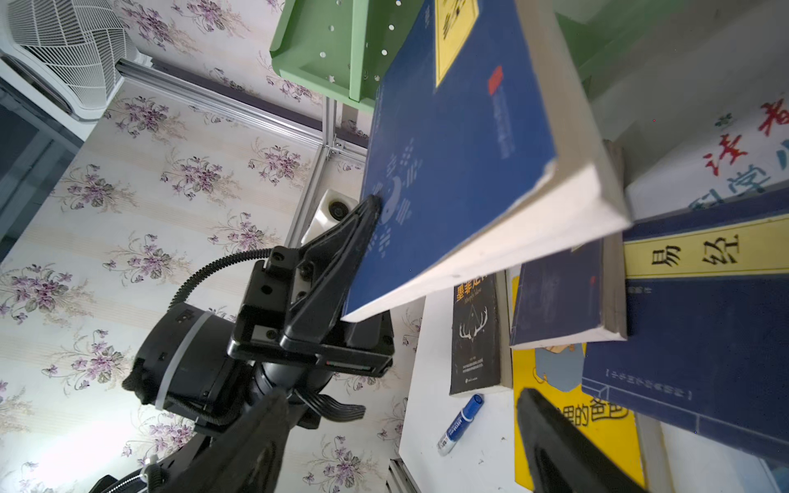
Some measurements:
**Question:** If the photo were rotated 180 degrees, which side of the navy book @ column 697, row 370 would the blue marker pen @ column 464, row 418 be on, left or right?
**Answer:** right

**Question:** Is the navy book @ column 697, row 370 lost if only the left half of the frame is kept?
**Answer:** yes

